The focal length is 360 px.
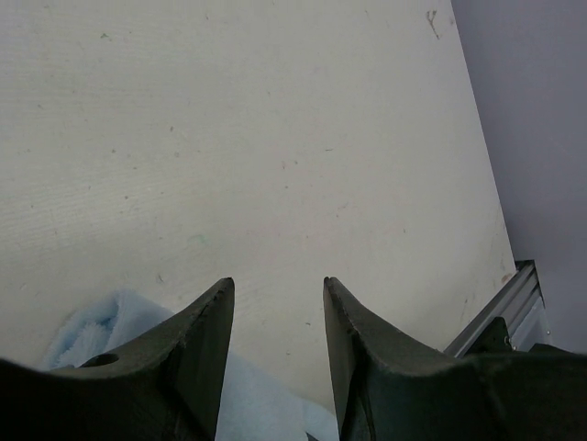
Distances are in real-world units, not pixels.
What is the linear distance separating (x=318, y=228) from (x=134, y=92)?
7.31 inches

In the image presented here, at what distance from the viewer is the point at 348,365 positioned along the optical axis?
0.08 m

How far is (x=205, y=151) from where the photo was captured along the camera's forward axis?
0.27 metres

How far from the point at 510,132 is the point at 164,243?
64.1 centimetres

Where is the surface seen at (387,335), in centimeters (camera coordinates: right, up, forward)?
(2.1, -2.7, 8.6)

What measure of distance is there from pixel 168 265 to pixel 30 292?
0.08m

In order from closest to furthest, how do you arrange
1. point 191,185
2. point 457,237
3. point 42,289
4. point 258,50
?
point 42,289, point 191,185, point 258,50, point 457,237

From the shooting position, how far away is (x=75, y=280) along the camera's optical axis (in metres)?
0.20

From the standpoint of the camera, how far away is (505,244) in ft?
2.02

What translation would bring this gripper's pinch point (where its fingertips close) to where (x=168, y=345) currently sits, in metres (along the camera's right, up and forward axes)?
(-0.022, -0.003, -0.068)

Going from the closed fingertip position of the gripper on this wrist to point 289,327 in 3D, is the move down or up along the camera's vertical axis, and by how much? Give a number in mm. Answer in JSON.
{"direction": "down", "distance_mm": 62}

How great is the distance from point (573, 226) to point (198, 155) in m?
0.66

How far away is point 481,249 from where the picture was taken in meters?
0.55

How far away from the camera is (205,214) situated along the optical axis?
0.26 meters

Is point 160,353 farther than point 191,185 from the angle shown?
No

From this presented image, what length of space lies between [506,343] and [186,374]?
0.58 meters

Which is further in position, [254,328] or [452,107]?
[452,107]

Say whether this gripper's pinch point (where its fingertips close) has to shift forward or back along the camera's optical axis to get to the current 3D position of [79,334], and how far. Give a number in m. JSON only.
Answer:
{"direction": "forward", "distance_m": 0.054}

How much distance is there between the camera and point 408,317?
16.07 inches

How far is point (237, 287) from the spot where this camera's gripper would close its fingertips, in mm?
133

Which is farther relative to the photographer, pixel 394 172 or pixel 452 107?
pixel 452 107

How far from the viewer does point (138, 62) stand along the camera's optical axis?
0.24 metres

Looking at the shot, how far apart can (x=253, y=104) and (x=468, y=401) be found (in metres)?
0.30

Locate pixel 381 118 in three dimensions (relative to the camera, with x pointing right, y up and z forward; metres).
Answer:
(0.097, 0.125, 0.423)

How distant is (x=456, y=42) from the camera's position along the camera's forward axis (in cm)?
59.2

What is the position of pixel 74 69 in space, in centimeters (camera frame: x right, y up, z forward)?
(-14.0, 9.5, 21.9)

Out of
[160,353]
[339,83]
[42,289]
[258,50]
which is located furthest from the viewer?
[339,83]
